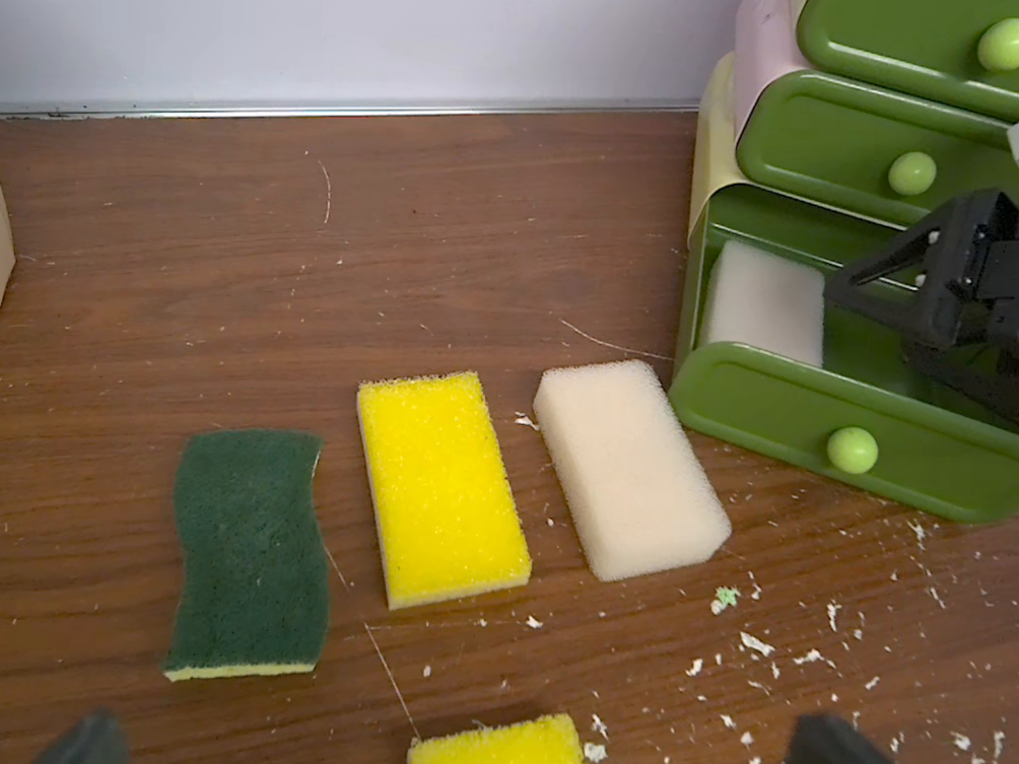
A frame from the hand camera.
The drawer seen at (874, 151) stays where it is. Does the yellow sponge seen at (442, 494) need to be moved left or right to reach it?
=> Right
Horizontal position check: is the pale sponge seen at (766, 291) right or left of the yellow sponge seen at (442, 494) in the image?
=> Right
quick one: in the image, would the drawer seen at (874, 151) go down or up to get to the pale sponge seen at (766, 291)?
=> Down
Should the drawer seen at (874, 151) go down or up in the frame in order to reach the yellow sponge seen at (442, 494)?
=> Down
